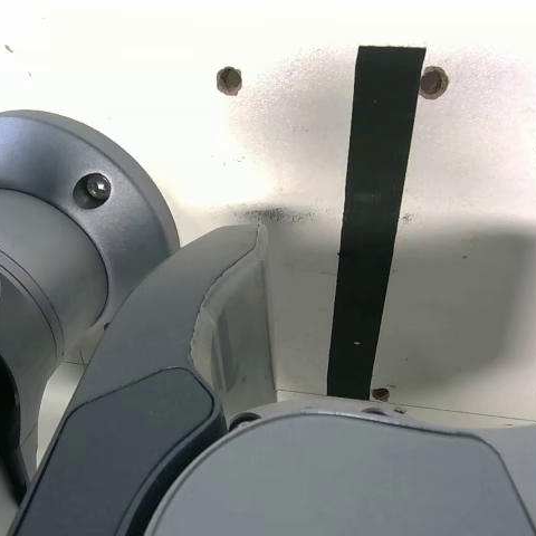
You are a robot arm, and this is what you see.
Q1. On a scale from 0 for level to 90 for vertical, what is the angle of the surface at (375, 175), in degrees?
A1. 1 degree

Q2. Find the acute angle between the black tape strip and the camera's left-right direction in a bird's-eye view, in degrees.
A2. 90 degrees

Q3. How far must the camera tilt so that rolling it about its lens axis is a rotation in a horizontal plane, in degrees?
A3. 32 degrees

